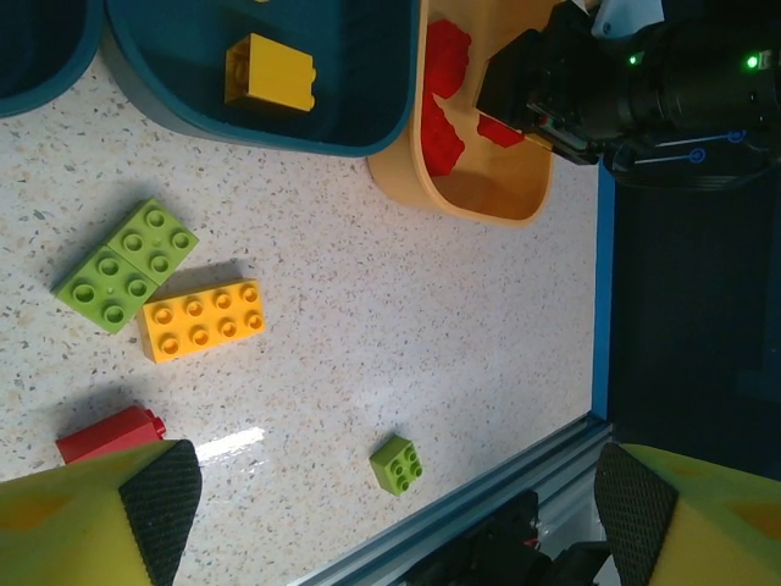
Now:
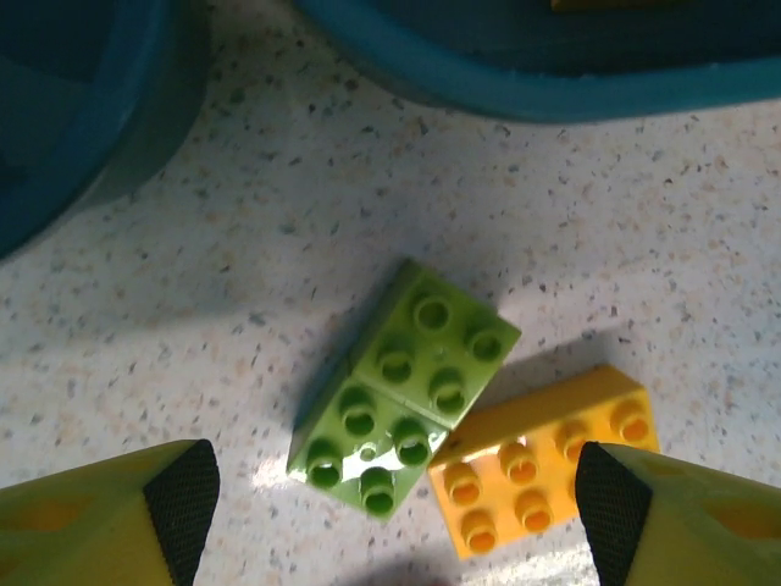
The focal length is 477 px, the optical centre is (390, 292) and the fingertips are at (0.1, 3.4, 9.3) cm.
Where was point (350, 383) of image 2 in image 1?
[104, 249]
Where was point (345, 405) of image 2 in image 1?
[101, 259]
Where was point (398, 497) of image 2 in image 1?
[126, 315]
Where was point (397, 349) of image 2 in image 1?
[135, 233]
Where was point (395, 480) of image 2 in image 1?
[125, 305]
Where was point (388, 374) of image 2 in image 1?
[128, 246]
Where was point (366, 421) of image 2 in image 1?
[111, 271]
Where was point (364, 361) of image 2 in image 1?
[114, 238]
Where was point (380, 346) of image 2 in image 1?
[124, 231]
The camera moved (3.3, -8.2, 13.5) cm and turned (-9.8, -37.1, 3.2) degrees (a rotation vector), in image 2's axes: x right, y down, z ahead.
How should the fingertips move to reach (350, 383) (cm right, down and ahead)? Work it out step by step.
Match in image 1: (104, 249)
Lens distortion: small
Without the rotation = (104, 249) rotated by (9.8, 37.1, -3.2) degrees = (436, 180)
Disparity in y = 180 - 383 = -203 px
Pixels from centre = 180 - 292 = -112 px
Depth = (focal length · move down - pixels from centre · move ahead) / disparity = (477 · (-8.2) - (-112) · 13.5) / (-203) = (-3911.4 - (-1512)) / (-203) = -2399.4 / (-203) = 11.8 cm
Right of the camera = (x - centre x) · depth / focal length = (350 - 390) · 11.8 / 477 = -1.0 cm
Down from the camera = (y - centre y) · depth / focal length = (383 - 292) · 11.8 / 477 = 2.3 cm
From the fingertips = (right, down, depth) - fingertips = (-1.0, 2.3, 11.8) - (0.1, 3.4, 9.3) = (-1.1, -1.1, 2.5) cm
Is that point where the fingertips would close? no
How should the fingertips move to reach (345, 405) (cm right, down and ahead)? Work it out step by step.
Match in image 1: (101, 259)
Lens distortion: small
Without the rotation = (101, 259) rotated by (9.8, 37.1, -3.2) degrees = (434, 190)
Disparity in y = 190 - 405 = -215 px
Pixels from centre = 190 - 292 = -102 px
Depth = (focal length · move down - pixels from centre · move ahead) / disparity = (477 · (-8.2) - (-102) · 13.5) / (-215) = (-3911.4 - (-1377)) / (-215) = -2534.4 / (-215) = 11.8 cm
Right of the camera = (x - centre x) · depth / focal length = (345 - 390) · 11.8 / 477 = -1.1 cm
Down from the camera = (y - centre y) · depth / focal length = (405 - 292) · 11.8 / 477 = 2.8 cm
From the fingertips = (right, down, depth) - fingertips = (-1.1, 2.8, 11.8) - (0.1, 3.4, 9.3) = (-1.2, -0.6, 2.5) cm
Is that point where the fingertips would close? no
